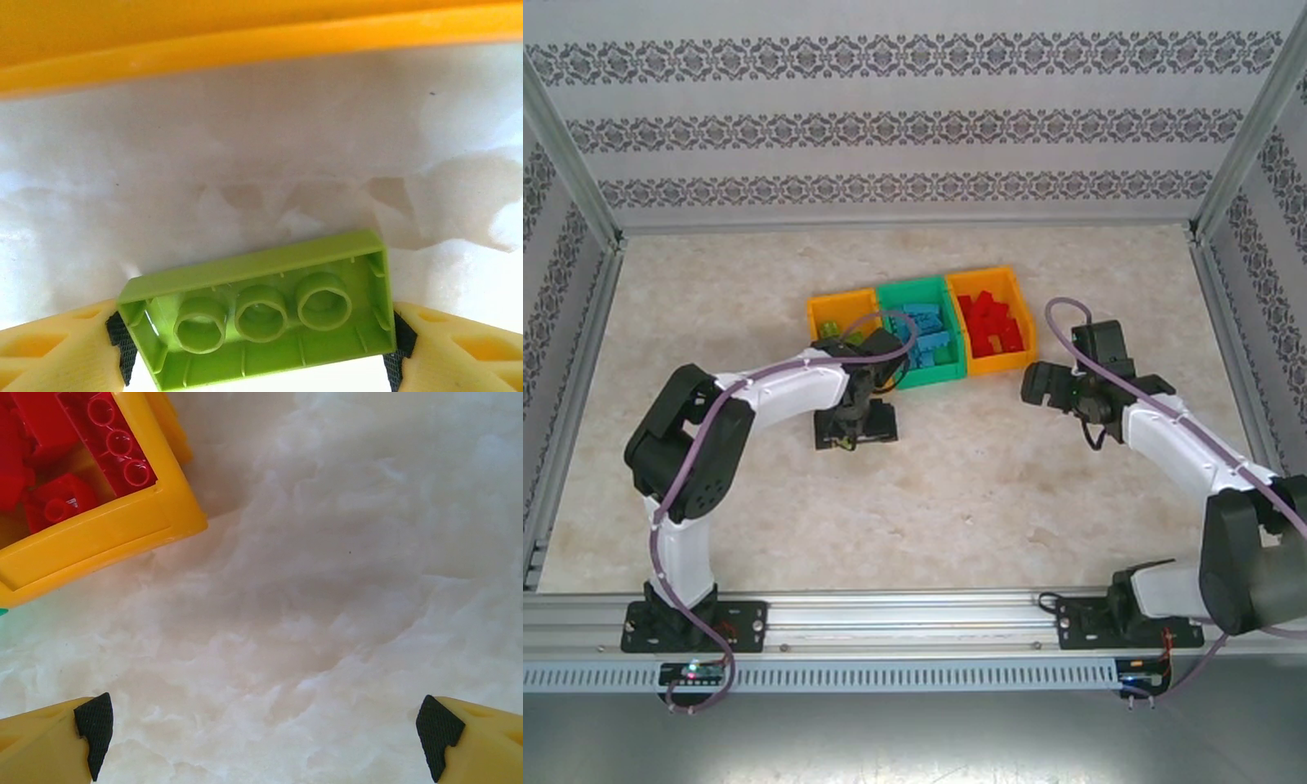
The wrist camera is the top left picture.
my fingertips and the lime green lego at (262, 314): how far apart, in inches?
0.4 inches.
